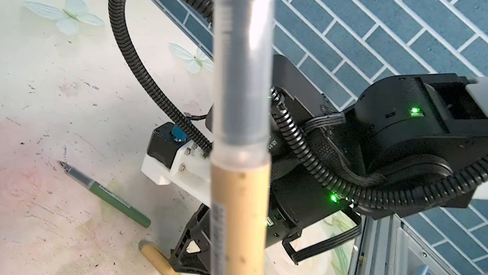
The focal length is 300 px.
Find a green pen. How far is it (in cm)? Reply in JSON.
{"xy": [94, 187], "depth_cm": 35.8}
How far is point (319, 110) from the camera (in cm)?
19.3
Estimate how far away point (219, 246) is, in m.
0.06
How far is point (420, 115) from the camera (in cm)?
18.0
